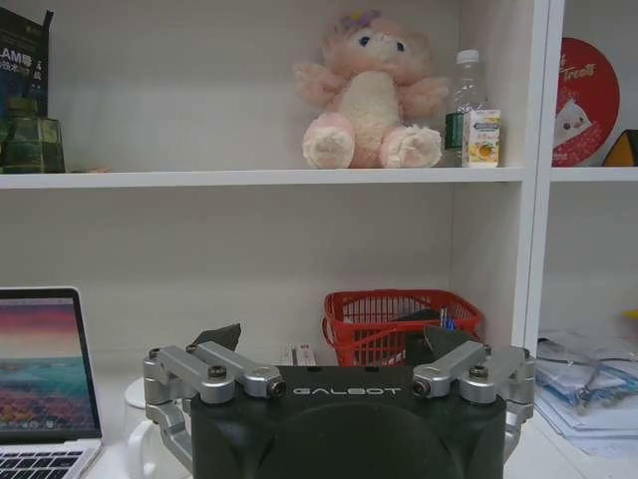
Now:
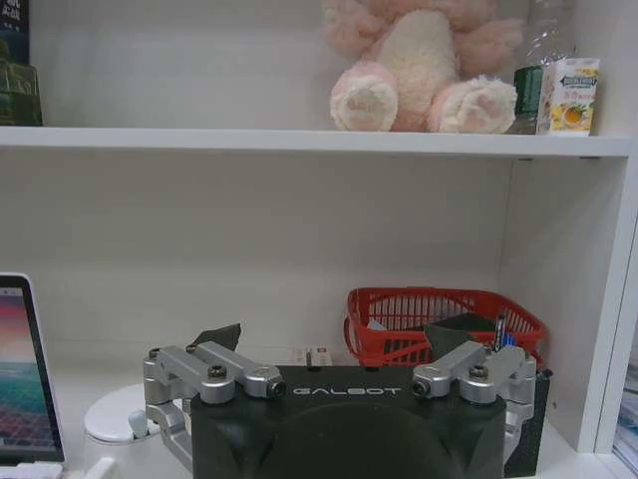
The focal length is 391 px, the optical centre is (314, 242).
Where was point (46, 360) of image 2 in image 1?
[89, 354]
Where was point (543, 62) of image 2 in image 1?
[464, 109]
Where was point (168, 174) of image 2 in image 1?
[169, 202]
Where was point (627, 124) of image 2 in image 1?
[520, 157]
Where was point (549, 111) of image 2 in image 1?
[468, 148]
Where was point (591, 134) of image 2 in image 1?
[498, 164]
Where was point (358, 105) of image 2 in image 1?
[324, 148]
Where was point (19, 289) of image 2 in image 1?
[70, 299]
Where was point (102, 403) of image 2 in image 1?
[135, 385]
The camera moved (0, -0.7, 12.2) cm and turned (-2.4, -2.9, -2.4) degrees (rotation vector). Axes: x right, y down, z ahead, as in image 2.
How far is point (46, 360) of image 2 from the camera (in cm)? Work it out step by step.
In image 1: (89, 354)
Lens distortion: small
Corrected for the turn = (89, 354) rotated by (2.4, 2.9, 2.4) degrees = (113, 325)
Parallax in x = 113 − 46 = 67 px
Pixels from centre = 113 − 314 = -201 px
Depth = (focal length × move right − pixels from centre × move ahead) ÷ parallax = (391 × 0 − (-201) × 12.2) ÷ 67 = (0 − (-2452.2)) ÷ 67 = 2452.2 ÷ 67 = 36.6 cm
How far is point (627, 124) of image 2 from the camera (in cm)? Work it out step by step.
In image 1: (520, 157)
Lens distortion: small
Corrected for the turn = (520, 157) rotated by (2.4, 2.9, 2.4) degrees = (552, 146)
Parallax in x = 552 − 627 = -75 px
Pixels from centre = 552 − 314 = 238 px
Depth = (focal length × move right − pixels from centre × move ahead) ÷ parallax = (391 × 0 − 238 × 12.2) ÷ (-75) = (0 − 2903.6) ÷ (-75) = -2903.6 ÷ (-75) = 38.7 cm
